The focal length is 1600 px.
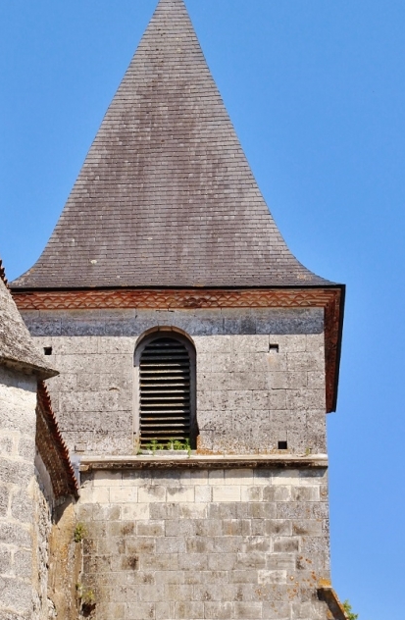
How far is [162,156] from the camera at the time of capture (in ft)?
61.4

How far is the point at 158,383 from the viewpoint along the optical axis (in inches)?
654

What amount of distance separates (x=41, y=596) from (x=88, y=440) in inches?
123

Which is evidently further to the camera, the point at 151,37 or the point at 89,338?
the point at 151,37

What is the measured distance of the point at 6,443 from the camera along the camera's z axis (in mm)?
7154

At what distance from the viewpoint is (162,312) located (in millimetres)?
16856

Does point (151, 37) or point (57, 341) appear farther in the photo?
point (151, 37)

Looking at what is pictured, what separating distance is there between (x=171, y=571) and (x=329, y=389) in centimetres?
431

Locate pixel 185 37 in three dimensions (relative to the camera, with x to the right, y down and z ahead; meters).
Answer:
(-0.21, -3.40, 20.10)

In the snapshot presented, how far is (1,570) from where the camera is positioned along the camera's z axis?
689cm

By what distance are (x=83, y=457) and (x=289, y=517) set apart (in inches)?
85.1

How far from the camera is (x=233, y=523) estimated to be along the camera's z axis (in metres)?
15.6

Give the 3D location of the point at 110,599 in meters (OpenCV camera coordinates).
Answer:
(-0.89, 2.80, 15.31)

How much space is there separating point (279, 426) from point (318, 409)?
1.43 ft

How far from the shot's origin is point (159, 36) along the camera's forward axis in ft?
66.0

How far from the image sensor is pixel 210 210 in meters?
18.1

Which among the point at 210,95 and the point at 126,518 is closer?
the point at 126,518

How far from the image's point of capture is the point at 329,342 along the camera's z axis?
1756 centimetres

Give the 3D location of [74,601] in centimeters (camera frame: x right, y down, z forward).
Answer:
(-123, 279, 1514)

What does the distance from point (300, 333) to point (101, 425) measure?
2300 mm

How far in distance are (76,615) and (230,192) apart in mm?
5538
